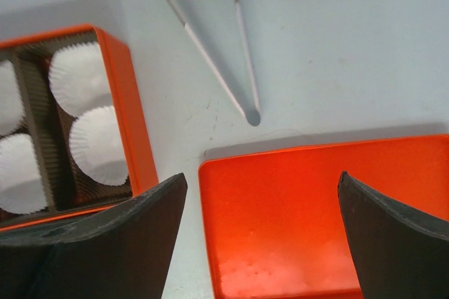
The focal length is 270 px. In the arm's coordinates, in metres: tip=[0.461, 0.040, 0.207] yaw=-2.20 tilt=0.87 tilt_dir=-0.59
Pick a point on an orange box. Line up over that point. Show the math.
Orange box: at (60, 37)
Spot straight below the gripper: (269, 159)
Gap right in the picture ≈ -0.229 m
Gap up in the picture ≈ 0.138 m
Picture right, in the arm's axes = (cos(yaw), sin(yaw)) = (cos(-2.20), sin(-2.20)) = (-0.589, -0.808)
Picture up, in the arm's axes = (-sin(yaw), cos(yaw)) = (0.808, -0.589)
Move = gap right * picture right + gap up * picture up = -0.229 * (-0.589, -0.808) + 0.138 * (0.808, -0.589) = (0.246, 0.104) m
New position = tip + move = (0.461, 0.040) + (0.246, 0.104) = (0.707, 0.144) m
Length of the move = sqrt(0.246^2 + 0.104^2) = 0.267 m
Already lined up (within 0.02 m)? 0.267 >= 0.02, so no
